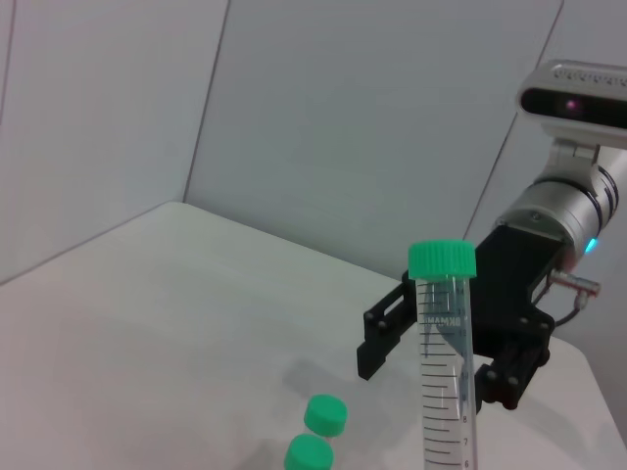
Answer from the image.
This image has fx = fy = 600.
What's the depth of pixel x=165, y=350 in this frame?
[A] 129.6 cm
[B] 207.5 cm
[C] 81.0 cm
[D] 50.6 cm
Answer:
[D] 50.6 cm
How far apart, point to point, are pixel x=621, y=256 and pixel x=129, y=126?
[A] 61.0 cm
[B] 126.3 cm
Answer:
[A] 61.0 cm
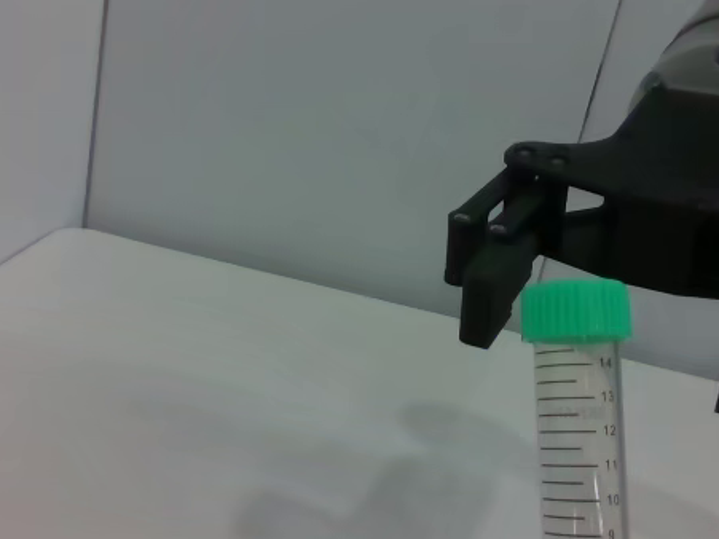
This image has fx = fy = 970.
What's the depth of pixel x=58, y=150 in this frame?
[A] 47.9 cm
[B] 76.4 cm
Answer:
[B] 76.4 cm
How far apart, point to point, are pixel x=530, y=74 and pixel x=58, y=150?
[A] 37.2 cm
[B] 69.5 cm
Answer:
[A] 37.2 cm
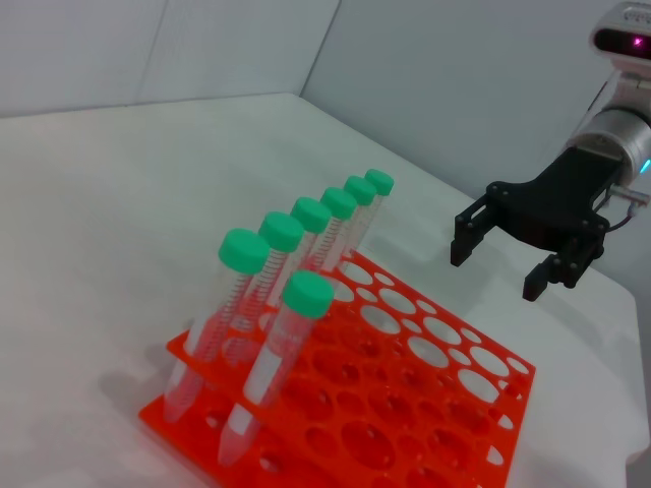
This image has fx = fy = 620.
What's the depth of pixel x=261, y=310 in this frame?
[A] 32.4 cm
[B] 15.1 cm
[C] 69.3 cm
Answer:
[A] 32.4 cm
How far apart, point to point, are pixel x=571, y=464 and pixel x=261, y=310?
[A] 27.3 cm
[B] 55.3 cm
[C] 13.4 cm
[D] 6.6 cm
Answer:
[A] 27.3 cm
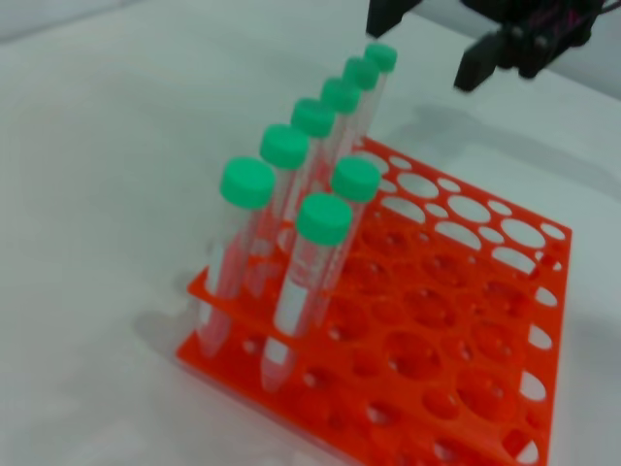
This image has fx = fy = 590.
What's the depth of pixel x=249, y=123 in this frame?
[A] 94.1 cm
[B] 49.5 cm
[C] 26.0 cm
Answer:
[B] 49.5 cm
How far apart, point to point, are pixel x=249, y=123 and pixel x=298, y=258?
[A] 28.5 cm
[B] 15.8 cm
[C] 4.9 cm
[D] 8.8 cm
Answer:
[A] 28.5 cm
